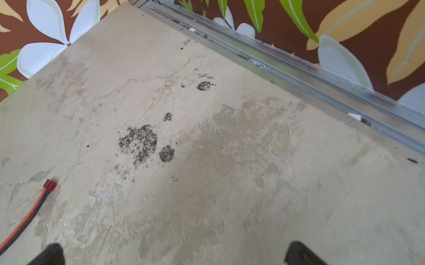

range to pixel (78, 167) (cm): 26.4
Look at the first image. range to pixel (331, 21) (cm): 26.0
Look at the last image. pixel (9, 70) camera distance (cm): 40.6
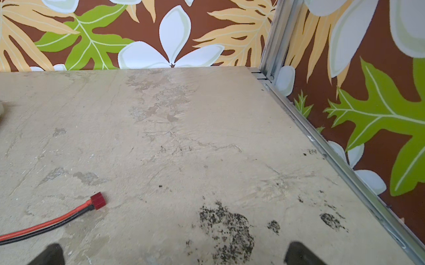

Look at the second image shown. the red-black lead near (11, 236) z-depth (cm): 16.2
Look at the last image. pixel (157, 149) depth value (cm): 27.5
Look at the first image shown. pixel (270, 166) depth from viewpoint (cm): 21.9
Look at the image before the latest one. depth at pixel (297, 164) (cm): 21.5
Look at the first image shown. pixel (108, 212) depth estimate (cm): 22.5
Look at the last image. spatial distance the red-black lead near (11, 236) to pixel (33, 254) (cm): 2.4
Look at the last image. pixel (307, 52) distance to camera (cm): 45.9
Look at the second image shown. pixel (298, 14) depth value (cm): 47.4
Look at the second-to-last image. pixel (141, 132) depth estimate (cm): 27.0
